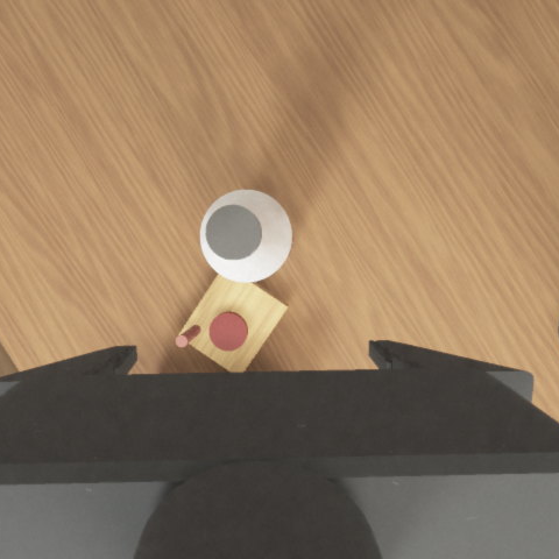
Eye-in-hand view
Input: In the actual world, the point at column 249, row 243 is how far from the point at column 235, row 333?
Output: 0.180 metres
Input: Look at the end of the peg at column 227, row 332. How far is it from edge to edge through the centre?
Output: 0.037 metres
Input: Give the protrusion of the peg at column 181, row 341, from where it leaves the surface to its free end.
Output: 0.051 metres
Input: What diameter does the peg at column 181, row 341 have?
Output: 0.010 metres
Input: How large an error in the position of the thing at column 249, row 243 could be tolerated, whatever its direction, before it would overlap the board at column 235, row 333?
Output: 0.006 metres
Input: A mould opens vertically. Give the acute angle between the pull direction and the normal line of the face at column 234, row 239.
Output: 0°
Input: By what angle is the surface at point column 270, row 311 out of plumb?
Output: 90°
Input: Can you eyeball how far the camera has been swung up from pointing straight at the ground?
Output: 5°
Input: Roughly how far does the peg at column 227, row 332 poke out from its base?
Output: 0.009 metres
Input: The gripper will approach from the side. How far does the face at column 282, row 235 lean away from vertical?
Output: 26°
